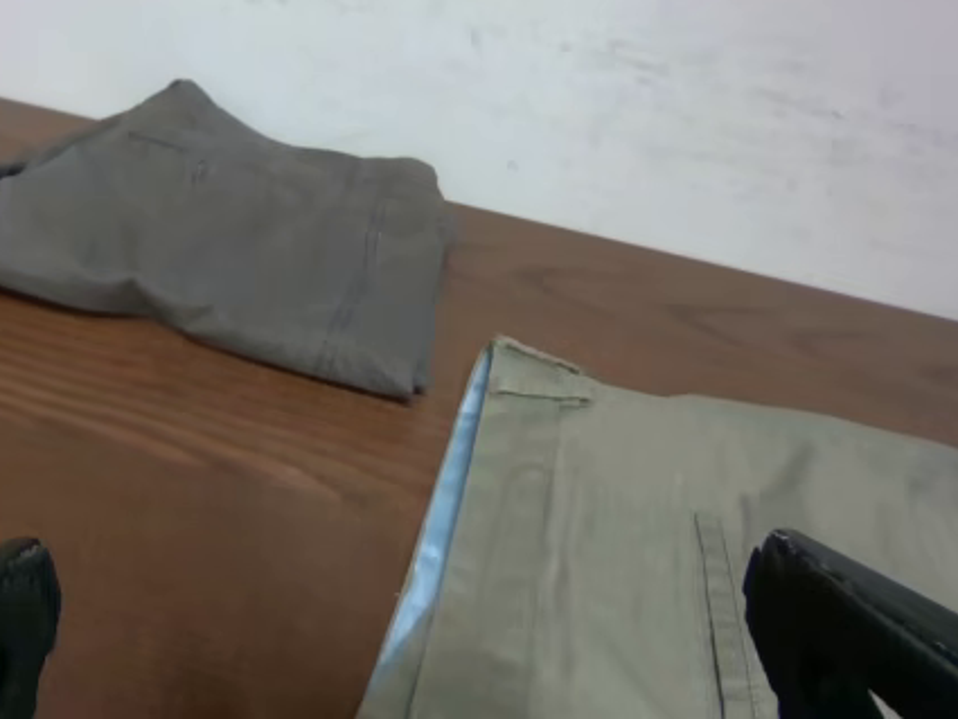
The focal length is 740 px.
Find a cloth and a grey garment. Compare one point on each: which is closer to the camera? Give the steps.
Cloth: at (632, 485), depth ≈ 36.0 cm
Grey garment: at (181, 222), depth ≈ 41.2 cm
Compare the depths: 36.0 < 41.2
Answer: cloth
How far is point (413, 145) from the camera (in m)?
0.577
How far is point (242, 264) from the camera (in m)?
0.411
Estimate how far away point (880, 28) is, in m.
0.496
